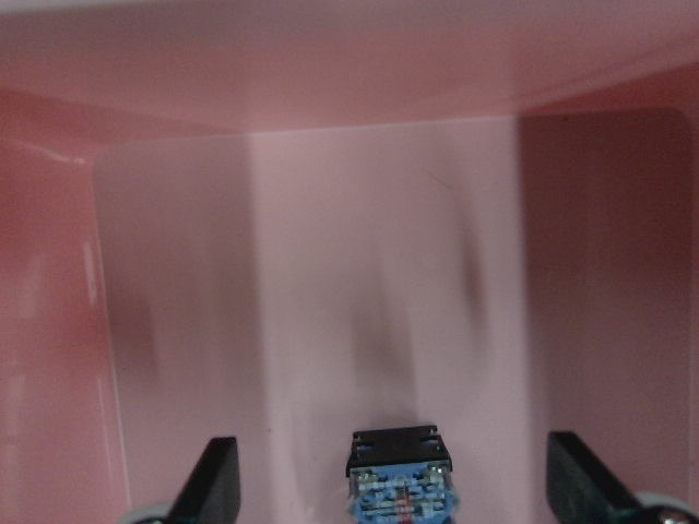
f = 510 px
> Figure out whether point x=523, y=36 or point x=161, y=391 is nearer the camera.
point x=523, y=36
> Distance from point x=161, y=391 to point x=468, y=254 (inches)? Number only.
4.9
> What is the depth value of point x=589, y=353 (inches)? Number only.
7.3
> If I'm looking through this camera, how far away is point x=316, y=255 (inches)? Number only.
7.2
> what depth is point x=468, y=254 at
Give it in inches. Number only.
7.2
